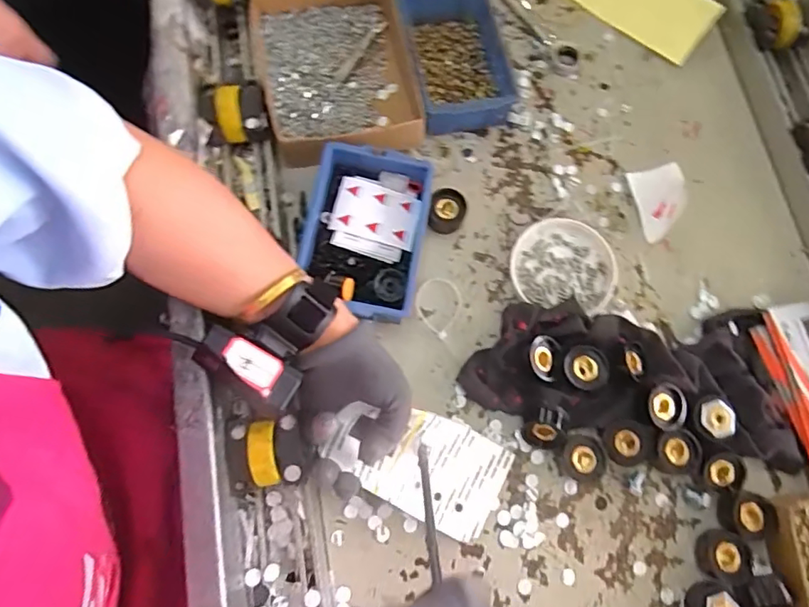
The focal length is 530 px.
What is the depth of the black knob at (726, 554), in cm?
43.6
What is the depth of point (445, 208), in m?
0.486
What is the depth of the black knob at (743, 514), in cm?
44.7
